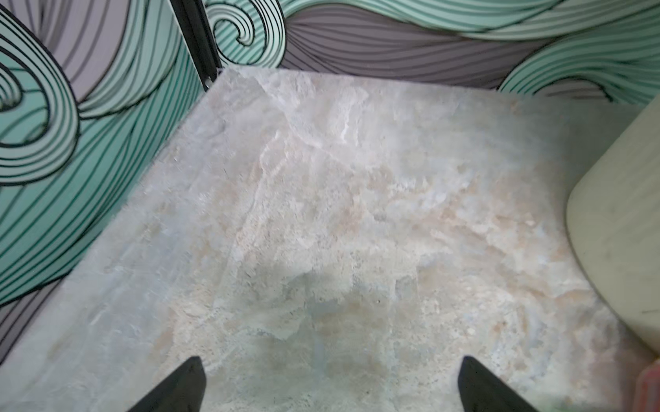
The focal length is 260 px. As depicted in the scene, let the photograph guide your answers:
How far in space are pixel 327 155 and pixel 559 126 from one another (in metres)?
0.289

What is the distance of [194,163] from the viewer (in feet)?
0.965

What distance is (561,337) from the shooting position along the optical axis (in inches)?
7.44

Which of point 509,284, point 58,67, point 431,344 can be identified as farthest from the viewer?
point 58,67

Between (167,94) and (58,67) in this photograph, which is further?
(167,94)

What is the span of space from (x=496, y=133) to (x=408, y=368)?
275 mm

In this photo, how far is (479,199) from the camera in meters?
0.264

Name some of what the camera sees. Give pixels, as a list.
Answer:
- bin wall (653, 217)

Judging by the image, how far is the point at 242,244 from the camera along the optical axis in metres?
0.236

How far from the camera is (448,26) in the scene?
1.175 ft

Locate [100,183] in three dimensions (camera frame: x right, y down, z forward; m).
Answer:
(-0.254, -0.023, 0.295)

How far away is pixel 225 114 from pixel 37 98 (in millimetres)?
163

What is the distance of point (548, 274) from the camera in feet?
0.713

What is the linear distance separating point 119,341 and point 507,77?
524mm

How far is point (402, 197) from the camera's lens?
26.5 cm

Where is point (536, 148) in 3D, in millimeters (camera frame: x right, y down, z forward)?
(237, -61, 305)

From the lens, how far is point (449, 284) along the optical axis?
0.213 m

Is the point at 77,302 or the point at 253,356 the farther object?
the point at 77,302
